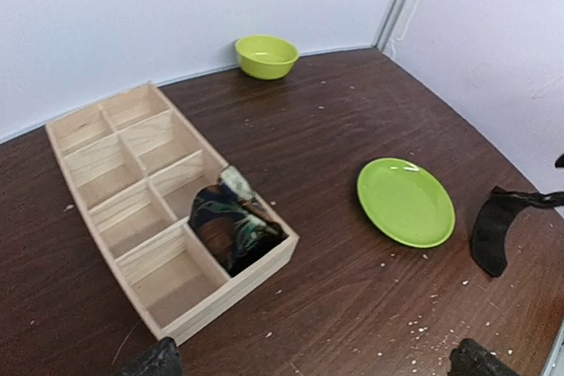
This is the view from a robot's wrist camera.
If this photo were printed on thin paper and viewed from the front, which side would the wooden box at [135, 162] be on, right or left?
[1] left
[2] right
[1]
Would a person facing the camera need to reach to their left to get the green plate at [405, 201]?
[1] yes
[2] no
[1]
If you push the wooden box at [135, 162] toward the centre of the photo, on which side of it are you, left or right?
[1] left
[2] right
[1]
